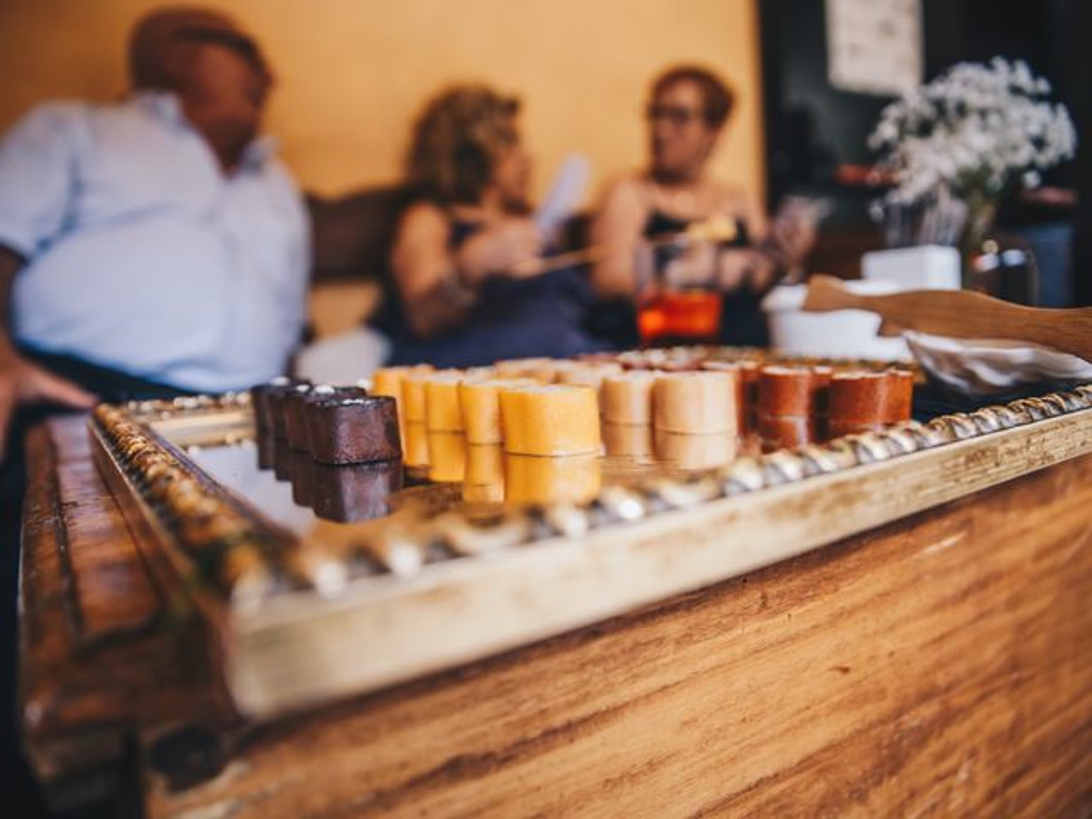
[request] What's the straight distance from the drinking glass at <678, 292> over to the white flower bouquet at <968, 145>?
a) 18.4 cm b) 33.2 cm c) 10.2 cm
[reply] b) 33.2 cm
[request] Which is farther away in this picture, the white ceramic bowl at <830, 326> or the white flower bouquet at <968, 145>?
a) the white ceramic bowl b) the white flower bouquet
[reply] b) the white flower bouquet
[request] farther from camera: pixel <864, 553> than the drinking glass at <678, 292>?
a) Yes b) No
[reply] b) No
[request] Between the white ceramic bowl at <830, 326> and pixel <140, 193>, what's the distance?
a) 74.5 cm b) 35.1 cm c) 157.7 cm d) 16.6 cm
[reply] a) 74.5 cm
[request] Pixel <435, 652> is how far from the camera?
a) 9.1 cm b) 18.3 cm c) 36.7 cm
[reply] c) 36.7 cm
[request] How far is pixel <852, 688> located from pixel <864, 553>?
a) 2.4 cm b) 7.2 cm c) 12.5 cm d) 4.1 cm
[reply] b) 7.2 cm
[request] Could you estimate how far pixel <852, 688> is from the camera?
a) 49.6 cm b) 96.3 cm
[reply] a) 49.6 cm
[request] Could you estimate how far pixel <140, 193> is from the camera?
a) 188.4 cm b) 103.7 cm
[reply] b) 103.7 cm
